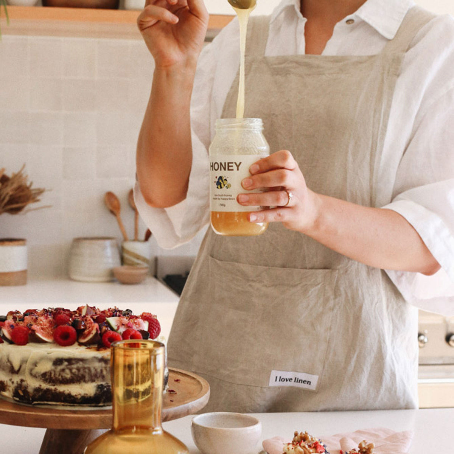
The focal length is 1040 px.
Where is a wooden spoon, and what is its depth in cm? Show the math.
Position in the image: (135, 213)
Endpoints: (131, 189), (137, 239)
Size in pixels = √((137 − 131)² + (239 − 189)²) = 50 px
Real size ≈ 12.7 cm
Depth = focal length × real size / size in pixels = 1040 × 12.7 / 50 = 264.2 cm
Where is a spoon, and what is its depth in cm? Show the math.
Position in the image: (115, 210)
Endpoints: (108, 191), (127, 240)
Size in pixels = √((127 − 108)² + (240 − 191)²) = 53 px
Real size ≈ 13.2 cm
Depth = focal length × real size / size in pixels = 1040 × 13.2 / 53 = 259.0 cm
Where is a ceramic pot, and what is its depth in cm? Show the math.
Position in the image: (93, 258)
Endpoints: (68, 268), (118, 249)
Size in pixels = √((118 − 68)² + (268 − 249)²) = 53 px
Real size ≈ 13.0 cm
Depth = focal length × real size / size in pixels = 1040 × 13.0 / 53 = 255.1 cm
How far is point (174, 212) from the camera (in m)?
1.727
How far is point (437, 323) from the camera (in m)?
2.377
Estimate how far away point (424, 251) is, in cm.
153.5
